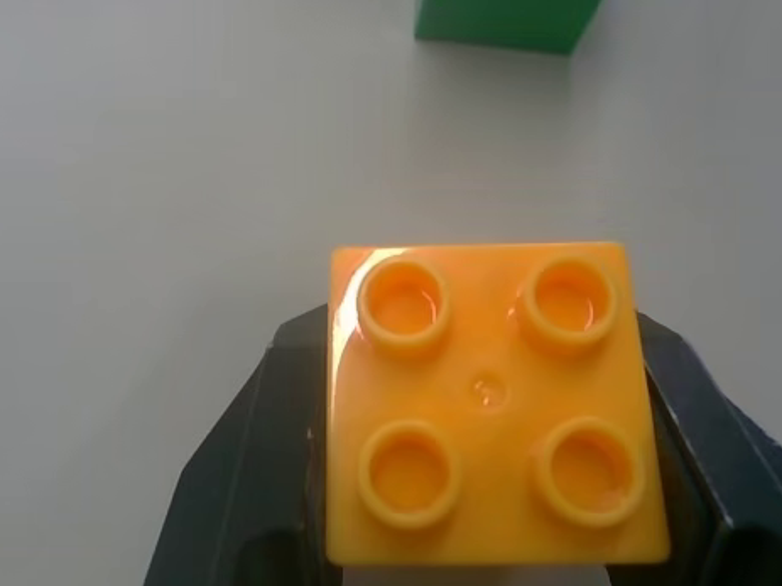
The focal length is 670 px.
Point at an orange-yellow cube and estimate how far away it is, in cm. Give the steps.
Pixel: (492, 439)
Endpoints: (328, 406), (649, 402)
Apparent size = √((649 - 328)² + (406 - 402)²) = 321 px
Real size ≈ 3.4 cm
Distance from the camera = focal length × real size / apparent size = 670 × 3.4 / 321 = 7.1 cm
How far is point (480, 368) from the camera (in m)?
0.071
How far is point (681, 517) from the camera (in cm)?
6.5
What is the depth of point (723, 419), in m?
0.068
